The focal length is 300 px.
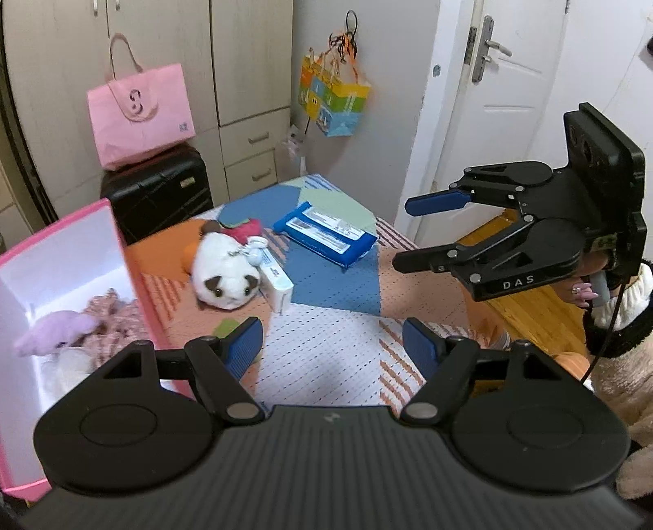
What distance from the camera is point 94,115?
610 mm

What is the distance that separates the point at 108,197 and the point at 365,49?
2.903 ft

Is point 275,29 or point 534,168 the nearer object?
point 534,168

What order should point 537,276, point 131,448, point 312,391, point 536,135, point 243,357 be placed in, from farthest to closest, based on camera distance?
point 536,135 → point 312,391 → point 537,276 → point 243,357 → point 131,448

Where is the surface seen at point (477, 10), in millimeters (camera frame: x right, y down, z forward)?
(406, -665, 562)

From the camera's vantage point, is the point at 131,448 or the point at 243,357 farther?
the point at 243,357

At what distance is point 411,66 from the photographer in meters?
0.695

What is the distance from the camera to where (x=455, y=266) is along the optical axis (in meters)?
0.185

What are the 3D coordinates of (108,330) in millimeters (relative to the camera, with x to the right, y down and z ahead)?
(-229, 81, 247)

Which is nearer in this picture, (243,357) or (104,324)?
(243,357)

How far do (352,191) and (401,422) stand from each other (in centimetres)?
113.5

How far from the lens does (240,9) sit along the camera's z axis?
2.544 ft

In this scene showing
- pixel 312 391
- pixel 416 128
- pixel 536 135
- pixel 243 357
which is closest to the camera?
pixel 243 357

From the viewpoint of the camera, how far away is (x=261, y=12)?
0.829 meters

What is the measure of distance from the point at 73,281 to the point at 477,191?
0.485 m

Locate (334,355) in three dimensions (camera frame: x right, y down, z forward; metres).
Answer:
(0.005, 0.107, 0.305)

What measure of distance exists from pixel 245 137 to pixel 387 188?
0.616m

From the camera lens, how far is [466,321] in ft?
1.137

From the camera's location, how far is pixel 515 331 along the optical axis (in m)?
1.073

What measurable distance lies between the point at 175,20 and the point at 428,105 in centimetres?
83.0

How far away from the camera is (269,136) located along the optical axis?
1237 mm

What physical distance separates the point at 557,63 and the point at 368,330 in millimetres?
1563

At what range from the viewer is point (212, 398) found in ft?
0.207
